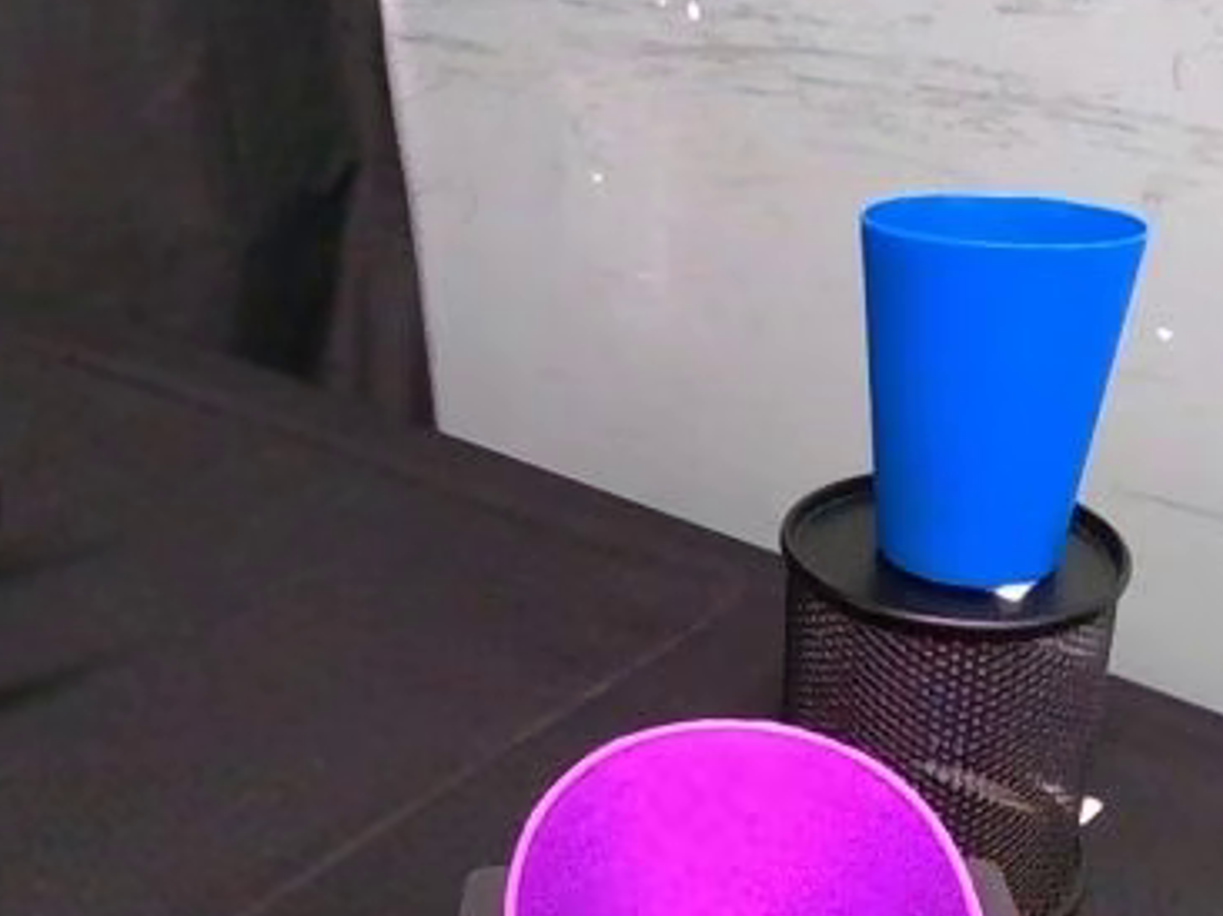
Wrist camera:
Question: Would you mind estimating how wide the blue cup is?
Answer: 0.050 m.

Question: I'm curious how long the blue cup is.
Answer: 0.095 m.

